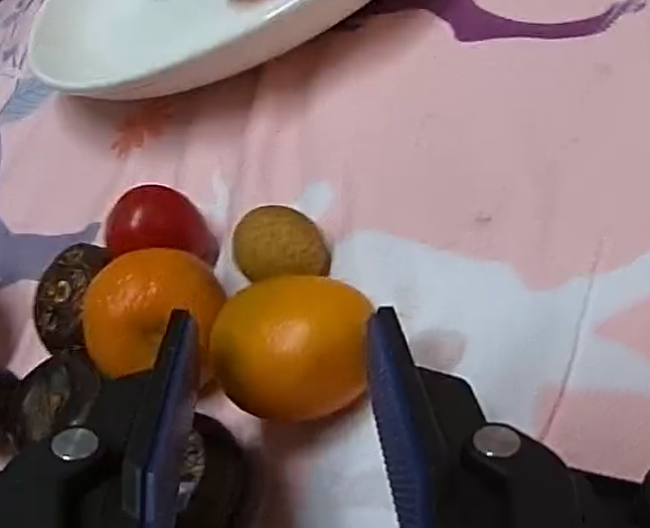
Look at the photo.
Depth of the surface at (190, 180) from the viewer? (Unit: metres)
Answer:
0.214m
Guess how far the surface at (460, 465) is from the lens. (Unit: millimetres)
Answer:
83mm
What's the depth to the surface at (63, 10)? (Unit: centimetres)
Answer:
30.0cm
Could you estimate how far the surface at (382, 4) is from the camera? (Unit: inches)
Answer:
8.6in
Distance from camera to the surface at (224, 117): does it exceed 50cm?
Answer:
No
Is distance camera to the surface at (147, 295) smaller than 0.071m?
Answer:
No
